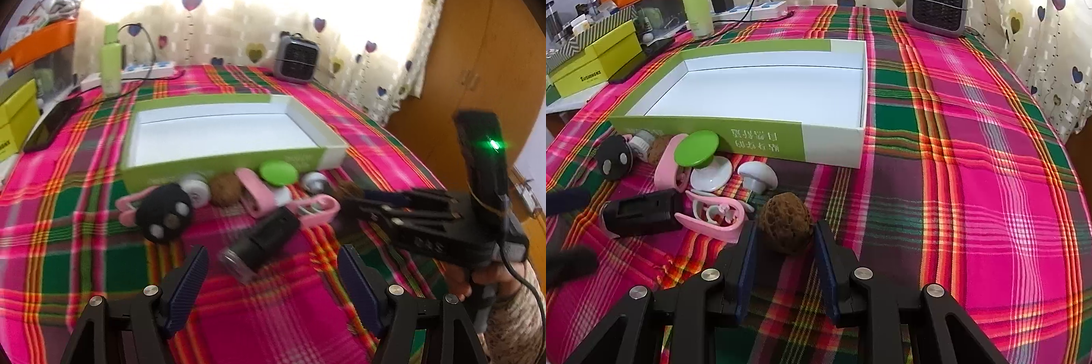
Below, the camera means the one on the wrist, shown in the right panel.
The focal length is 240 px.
how wide would u say the brown walnut at (784, 219) is About 1.0 inches
Tell me how far into the scene the empty tray at (833, 140) sits, measured from the camera. About 5.7 inches
How far into the scene is the tabletop at (982, 179), counting from the camera? About 5.2 inches
From this vantage point, how far off is the brown walnut at (784, 219)? About 4.5 inches
